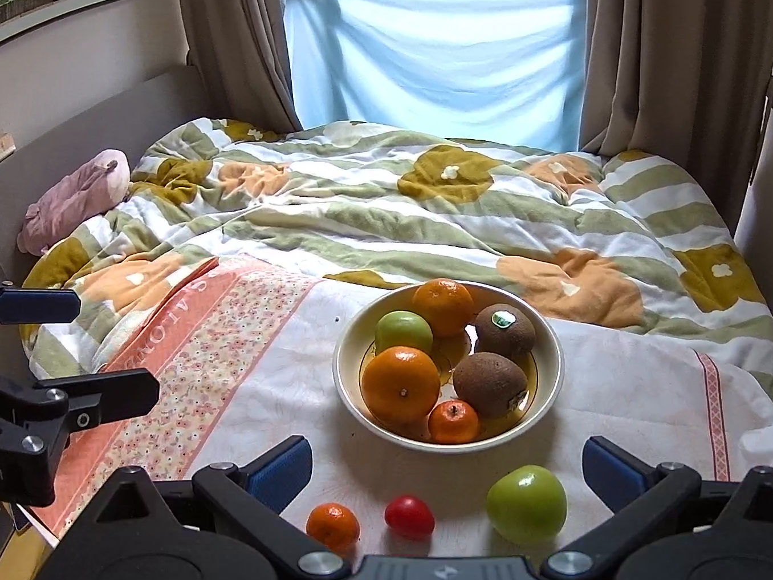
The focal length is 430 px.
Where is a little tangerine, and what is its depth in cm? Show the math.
Location: (445, 303)
Edge pixels: (426, 283), (464, 328)
Apparent size = sqrt((464 - 426)^2 + (328 - 283)^2) = 59 px
Actual size ≈ 5.7 cm
Depth = focal length * actual size / apparent size = 430 * 5.7 / 59 = 41.5 cm
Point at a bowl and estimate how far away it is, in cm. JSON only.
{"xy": [544, 362], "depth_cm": 38.1}
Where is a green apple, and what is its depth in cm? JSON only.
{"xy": [528, 505], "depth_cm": 26.0}
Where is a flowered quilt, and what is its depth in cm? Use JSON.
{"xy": [619, 242], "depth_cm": 82.1}
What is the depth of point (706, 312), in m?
0.710
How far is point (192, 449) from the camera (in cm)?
33.0
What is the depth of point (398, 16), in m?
1.215
